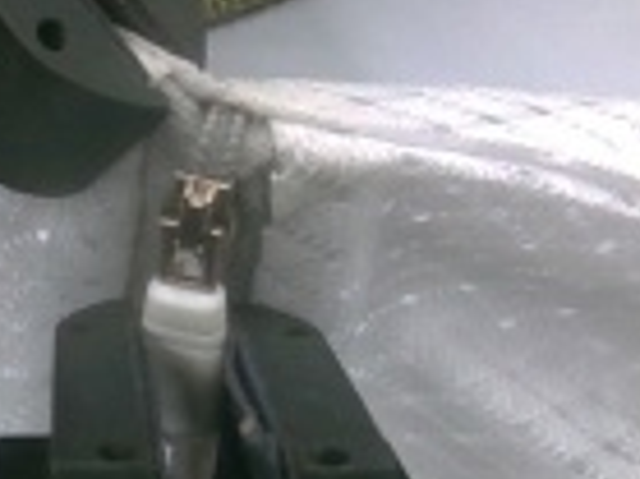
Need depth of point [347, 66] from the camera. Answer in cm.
~22.4 centimetres.
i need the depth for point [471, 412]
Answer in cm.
~12.7 centimetres.
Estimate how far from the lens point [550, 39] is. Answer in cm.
~23.0 centimetres.
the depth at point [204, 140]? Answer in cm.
~10.7 centimetres.
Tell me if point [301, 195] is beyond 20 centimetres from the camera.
No.
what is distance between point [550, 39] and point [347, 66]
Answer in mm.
~42 millimetres.
